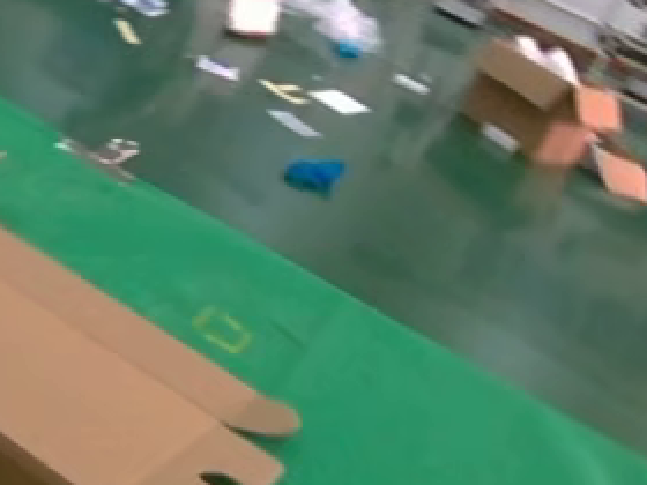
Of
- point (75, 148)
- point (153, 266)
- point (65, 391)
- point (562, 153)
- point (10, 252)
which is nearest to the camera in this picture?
point (65, 391)

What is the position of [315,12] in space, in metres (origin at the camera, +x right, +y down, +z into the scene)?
(-0.046, -1.290, 4.999)

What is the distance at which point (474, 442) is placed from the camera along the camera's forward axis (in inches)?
26.62

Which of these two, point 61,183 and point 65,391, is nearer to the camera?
point 65,391

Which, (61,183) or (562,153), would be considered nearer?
(61,183)

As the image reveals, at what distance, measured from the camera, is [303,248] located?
2.635 meters

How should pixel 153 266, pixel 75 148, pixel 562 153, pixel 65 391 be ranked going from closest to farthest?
pixel 65 391 < pixel 153 266 < pixel 75 148 < pixel 562 153

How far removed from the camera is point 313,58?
432.0 cm

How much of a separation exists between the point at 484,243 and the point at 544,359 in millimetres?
670

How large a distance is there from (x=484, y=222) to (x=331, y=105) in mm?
884

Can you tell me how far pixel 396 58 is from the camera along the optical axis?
15.891ft

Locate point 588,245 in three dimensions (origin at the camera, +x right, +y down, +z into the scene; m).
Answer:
(1.022, 0.004, 3.667)

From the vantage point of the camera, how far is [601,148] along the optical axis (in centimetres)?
477.5

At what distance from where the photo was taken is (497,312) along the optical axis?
9.209ft

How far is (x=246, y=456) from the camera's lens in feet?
1.717

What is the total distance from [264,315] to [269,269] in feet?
0.239

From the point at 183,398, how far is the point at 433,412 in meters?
0.205

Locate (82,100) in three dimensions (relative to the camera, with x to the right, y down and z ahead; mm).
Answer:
(-781, -458, 2846)

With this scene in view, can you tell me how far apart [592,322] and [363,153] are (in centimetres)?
106.3

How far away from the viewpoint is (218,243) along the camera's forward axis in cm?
76.1

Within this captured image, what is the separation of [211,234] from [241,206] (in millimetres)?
1935

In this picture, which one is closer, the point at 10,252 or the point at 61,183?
the point at 10,252

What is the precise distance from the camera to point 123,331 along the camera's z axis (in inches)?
23.47
